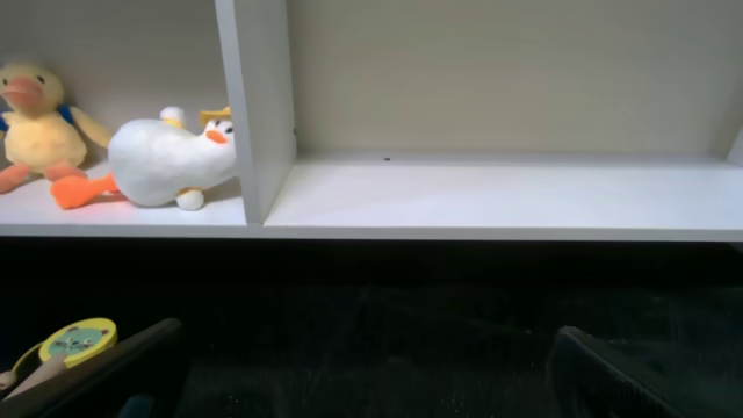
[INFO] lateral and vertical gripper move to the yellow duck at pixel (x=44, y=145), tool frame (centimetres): 33.1 left and 4.6 down
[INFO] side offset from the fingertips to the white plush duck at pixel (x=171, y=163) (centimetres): 17.4 left
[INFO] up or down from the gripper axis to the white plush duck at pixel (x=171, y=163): down
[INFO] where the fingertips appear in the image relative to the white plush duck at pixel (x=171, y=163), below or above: below
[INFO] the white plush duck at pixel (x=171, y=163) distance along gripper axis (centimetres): 22.9
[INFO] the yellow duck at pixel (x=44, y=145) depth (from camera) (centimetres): 37.7
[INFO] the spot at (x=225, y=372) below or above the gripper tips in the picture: below
